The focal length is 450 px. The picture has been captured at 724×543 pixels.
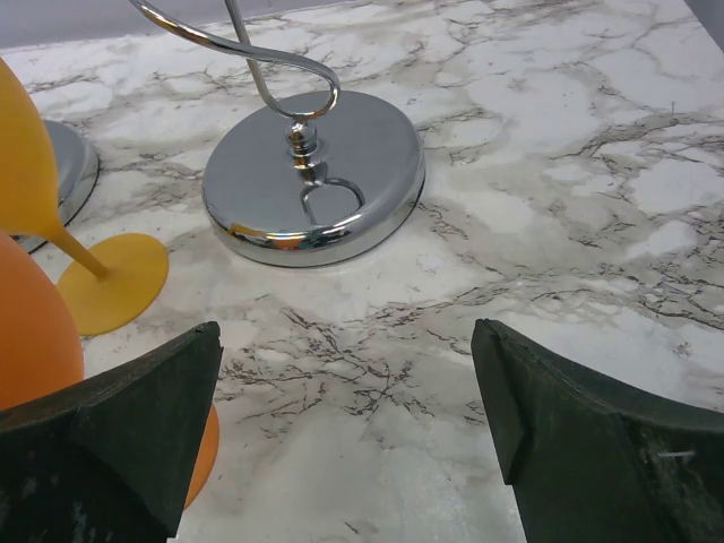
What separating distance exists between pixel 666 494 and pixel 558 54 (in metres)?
0.361

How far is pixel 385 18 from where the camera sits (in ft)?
1.338

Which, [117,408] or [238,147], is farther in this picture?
[238,147]

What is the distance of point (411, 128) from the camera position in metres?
0.284

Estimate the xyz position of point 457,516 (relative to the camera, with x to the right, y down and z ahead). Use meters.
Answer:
(0.037, 0.098, 0.178)

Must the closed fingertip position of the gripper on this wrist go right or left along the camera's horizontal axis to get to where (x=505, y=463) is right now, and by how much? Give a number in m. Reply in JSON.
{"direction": "right", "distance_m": 0.045}

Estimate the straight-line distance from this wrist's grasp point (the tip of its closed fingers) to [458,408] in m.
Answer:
0.083

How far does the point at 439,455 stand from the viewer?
192 mm

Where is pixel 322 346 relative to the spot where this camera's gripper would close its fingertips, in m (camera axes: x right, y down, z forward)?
(-0.016, 0.018, 0.081)

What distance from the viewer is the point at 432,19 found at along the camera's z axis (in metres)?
0.394

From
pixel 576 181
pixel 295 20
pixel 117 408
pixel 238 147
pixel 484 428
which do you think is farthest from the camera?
pixel 295 20

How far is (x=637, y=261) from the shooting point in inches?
9.06

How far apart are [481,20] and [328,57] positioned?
0.136 meters

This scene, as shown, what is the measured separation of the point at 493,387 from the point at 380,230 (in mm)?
139

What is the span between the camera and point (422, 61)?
1.180 ft

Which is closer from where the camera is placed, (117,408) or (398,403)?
(117,408)

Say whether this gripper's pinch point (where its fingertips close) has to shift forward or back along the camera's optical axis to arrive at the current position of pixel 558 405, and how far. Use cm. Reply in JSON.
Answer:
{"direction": "back", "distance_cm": 6.0}

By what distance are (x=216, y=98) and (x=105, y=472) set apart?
35.2 cm

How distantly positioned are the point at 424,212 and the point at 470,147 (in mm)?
63

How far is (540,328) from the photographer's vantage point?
0.715 ft

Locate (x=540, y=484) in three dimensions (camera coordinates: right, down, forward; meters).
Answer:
(0.039, 0.047, 0.099)

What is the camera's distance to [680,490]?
0.055m

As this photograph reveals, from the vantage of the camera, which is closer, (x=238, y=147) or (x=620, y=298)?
(x=620, y=298)

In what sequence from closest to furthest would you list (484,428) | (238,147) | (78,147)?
1. (484,428)
2. (238,147)
3. (78,147)

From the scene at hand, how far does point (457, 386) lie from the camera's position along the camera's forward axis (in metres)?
0.208

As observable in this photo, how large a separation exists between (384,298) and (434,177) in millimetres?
94

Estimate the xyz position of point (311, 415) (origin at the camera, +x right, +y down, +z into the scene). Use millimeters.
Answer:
(-26, 67, 210)
